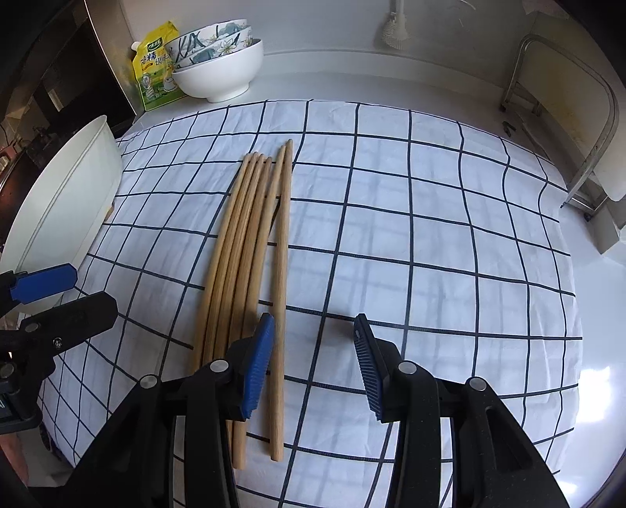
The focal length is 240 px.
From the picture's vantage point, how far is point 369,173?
0.577 feet

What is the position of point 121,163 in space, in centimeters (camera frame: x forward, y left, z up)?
(20.9, 24.3, 13.0)

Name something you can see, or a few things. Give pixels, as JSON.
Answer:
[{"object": "tray", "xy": [67, 195]}]

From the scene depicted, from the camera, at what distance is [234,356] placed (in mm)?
85

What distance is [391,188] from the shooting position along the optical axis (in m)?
0.168

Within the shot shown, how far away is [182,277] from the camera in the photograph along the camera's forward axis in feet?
0.491

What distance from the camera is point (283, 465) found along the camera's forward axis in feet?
0.318

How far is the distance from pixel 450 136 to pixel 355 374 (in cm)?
19.8

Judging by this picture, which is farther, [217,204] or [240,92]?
[240,92]

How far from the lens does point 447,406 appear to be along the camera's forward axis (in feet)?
0.206

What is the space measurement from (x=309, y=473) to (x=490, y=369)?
12.1 cm

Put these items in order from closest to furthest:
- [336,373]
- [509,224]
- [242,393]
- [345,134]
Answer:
[242,393] → [336,373] → [509,224] → [345,134]

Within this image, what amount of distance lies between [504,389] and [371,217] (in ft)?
0.482

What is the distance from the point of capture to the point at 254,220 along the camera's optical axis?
0.522 ft

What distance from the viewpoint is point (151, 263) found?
0.514 feet

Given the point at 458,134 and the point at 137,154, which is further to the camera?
the point at 137,154

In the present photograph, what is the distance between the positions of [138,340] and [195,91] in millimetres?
312

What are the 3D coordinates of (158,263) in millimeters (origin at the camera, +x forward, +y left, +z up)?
(156, 119, 3)
